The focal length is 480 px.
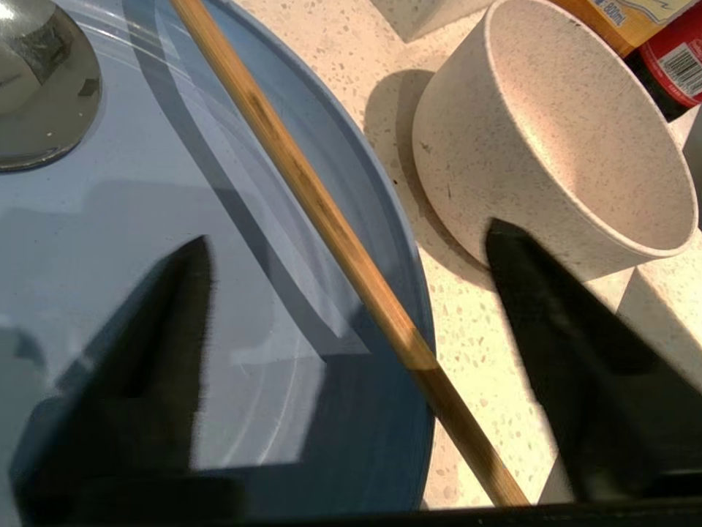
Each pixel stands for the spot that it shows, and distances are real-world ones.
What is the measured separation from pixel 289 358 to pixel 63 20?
0.349 ft

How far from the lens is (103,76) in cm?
13.2

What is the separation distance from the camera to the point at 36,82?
4.38 inches

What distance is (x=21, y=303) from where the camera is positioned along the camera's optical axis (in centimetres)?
10.3

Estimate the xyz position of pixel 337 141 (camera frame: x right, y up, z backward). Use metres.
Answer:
(-0.005, 0.038, -0.151)

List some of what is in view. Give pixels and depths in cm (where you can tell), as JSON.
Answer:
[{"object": "cream-white speckled bowl", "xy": [549, 139], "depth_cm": 23.8}, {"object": "flat round light-blue plate", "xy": [66, 257], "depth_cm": 11.2}, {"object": "speckled tabletop", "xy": [475, 366], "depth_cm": 17.7}, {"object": "light wooden chopstick", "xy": [316, 212]}]

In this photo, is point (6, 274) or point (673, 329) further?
point (673, 329)

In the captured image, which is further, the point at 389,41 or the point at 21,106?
the point at 389,41

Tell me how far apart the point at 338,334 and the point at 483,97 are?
0.09 meters

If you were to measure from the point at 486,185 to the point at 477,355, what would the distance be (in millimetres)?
62

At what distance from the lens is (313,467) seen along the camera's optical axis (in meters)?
0.12

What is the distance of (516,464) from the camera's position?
0.17m

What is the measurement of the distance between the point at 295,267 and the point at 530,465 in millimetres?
109

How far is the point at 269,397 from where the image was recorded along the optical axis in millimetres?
128

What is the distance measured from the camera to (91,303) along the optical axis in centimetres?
11.1

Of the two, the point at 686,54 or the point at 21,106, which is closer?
the point at 21,106

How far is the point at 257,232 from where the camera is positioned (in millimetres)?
140

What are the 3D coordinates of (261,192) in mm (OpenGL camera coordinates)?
(-28, 22, -145)
